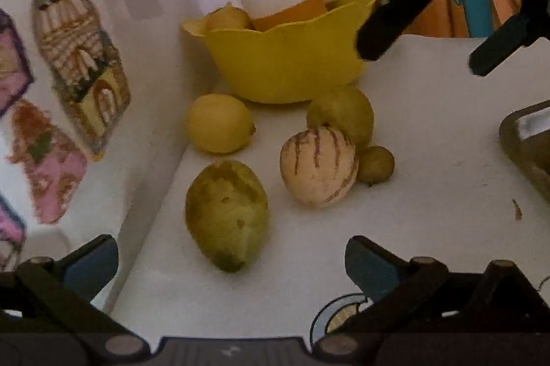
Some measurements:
Moving the small round fruit at (221, 127) only sideways to close the gap with the striped melon at (320, 163), does it go right or left?
1. right
2. left
Answer:
1.
To make space for a caption beside the small round fruit at (221, 127), away from the striped melon at (320, 163), should the image be padded on the right or left edge?
1. right
2. left
Answer:
2.
